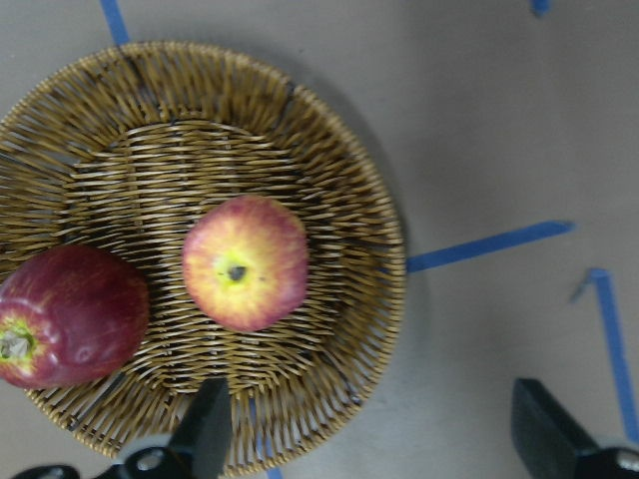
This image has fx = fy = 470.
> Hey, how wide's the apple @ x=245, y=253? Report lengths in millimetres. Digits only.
69
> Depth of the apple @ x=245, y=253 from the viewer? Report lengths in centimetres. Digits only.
24.8
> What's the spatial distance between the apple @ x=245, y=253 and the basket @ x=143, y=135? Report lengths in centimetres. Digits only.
11.4
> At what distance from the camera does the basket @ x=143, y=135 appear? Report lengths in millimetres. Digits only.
295
